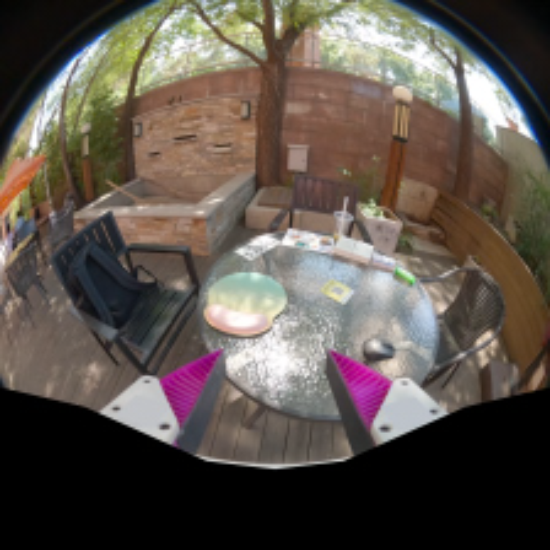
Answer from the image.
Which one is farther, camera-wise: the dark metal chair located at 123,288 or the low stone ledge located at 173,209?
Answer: My answer is the low stone ledge.
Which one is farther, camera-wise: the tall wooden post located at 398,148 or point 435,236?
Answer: My answer is point 435,236.
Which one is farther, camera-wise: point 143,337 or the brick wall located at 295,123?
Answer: My answer is the brick wall located at 295,123.
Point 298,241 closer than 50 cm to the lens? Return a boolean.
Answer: False
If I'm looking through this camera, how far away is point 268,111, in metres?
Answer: It's about 2.508 m away.
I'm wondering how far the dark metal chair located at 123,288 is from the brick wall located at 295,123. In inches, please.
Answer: That's roughly 132.5 in.
